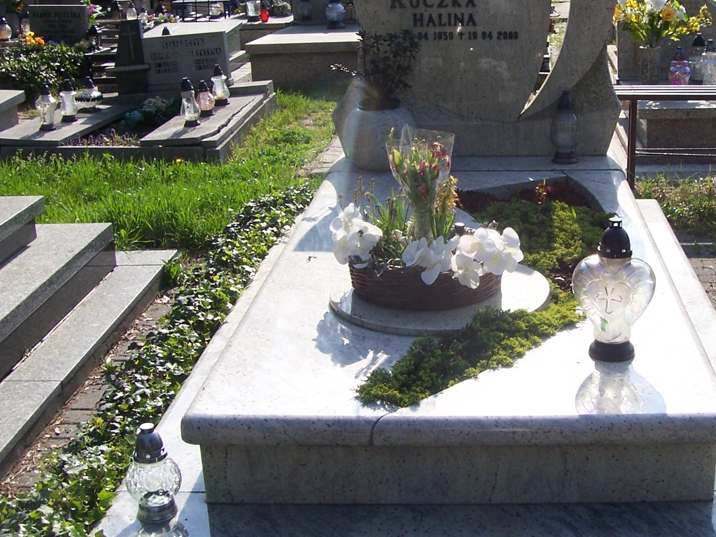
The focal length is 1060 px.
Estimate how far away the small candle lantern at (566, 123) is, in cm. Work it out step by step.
Endpoints: (563, 91), (569, 164)
True span: about 27.7 cm
Span in pixels = sqrt((569 - 563)^2 + (164 - 91)^2) = 73 px
Depth = focal length * true span / span in pixels = 1060 * 27.7 / 73 = 402.2 cm
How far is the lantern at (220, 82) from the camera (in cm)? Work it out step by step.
Endpoints: (215, 64), (224, 105)
True span: about 23.8 cm
Span in pixels = sqrt((224 - 215)^2 + (105 - 64)^2) = 42 px
Depth = focal length * true span / span in pixels = 1060 * 23.8 / 42 = 600.7 cm
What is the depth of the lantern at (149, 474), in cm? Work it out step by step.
Endpoints: (153, 425), (140, 520)
True span: about 19.0 cm
Span in pixels = sqrt((153 - 140)^2 + (520 - 425)^2) = 96 px
Depth = focal length * true span / span in pixels = 1060 * 19.0 / 96 = 209.8 cm
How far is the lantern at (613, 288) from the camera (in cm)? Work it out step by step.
Endpoints: (602, 235), (632, 358)
True span: about 27.4 cm
Span in pixels = sqrt((632 - 602)^2 + (358 - 235)^2) = 127 px
Depth = focal length * true span / span in pixels = 1060 * 27.4 / 127 = 228.7 cm
